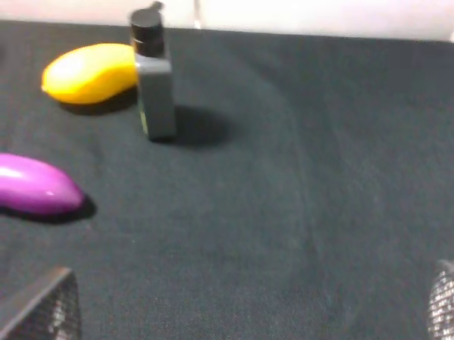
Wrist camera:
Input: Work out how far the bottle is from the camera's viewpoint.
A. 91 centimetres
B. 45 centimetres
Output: B. 45 centimetres
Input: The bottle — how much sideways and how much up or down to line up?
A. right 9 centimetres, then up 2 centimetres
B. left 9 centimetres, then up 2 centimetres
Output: B. left 9 centimetres, then up 2 centimetres
